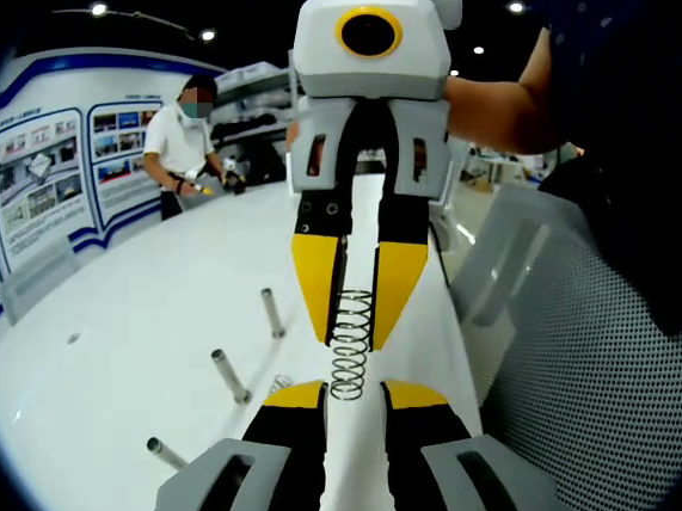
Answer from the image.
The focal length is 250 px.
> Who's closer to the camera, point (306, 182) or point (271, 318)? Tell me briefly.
Of point (306, 182) and point (271, 318), the lower depth value goes to point (306, 182).
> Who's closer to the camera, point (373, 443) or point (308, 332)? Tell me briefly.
Of point (373, 443) and point (308, 332), the lower depth value goes to point (373, 443).
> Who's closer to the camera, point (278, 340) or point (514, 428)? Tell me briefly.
Of point (278, 340) and point (514, 428), the lower depth value goes to point (514, 428).
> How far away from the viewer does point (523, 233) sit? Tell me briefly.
Point (523, 233) appears at a camera distance of 21.0 centimeters.
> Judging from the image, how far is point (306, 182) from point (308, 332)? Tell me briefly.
The actual distance between point (306, 182) and point (308, 332) is close to 20.1 centimeters.
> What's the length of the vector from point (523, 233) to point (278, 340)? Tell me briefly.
The distance separating point (523, 233) and point (278, 340) is roughly 28.6 centimeters.
